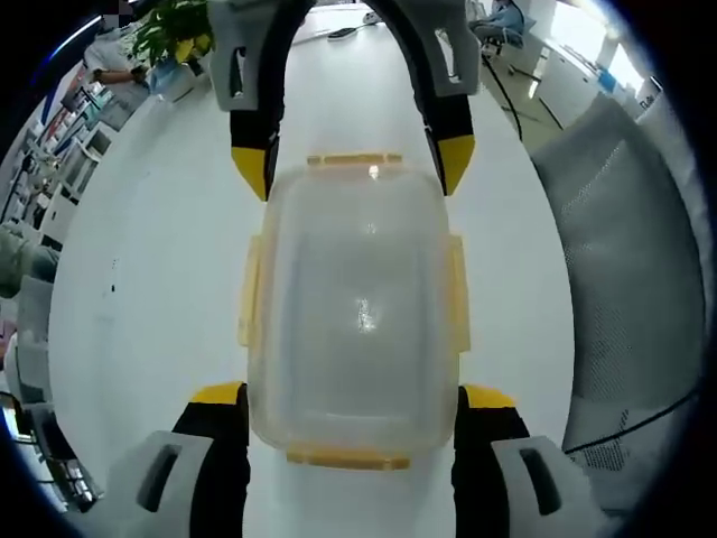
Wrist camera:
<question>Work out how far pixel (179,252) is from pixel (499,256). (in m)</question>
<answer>Around 0.336 meters</answer>
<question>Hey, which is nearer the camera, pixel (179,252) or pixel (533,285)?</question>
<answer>Pixel (533,285)</answer>
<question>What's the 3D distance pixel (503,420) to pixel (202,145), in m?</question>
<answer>Around 0.448 meters</answer>
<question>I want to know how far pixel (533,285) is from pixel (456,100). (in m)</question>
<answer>Around 0.185 meters</answer>
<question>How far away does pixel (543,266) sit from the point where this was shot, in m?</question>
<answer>Around 0.184 meters</answer>
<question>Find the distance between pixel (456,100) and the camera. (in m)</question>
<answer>Around 0.077 meters</answer>
